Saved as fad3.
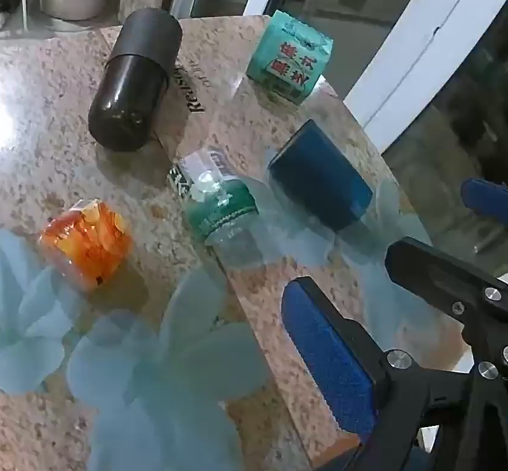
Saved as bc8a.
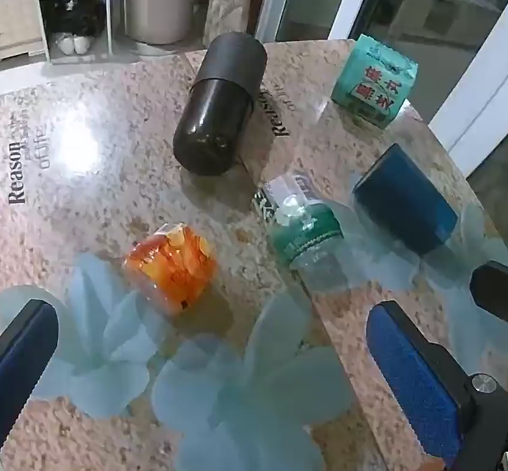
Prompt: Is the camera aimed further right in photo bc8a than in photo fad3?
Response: No

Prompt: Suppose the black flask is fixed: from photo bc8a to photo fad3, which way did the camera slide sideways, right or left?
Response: Right

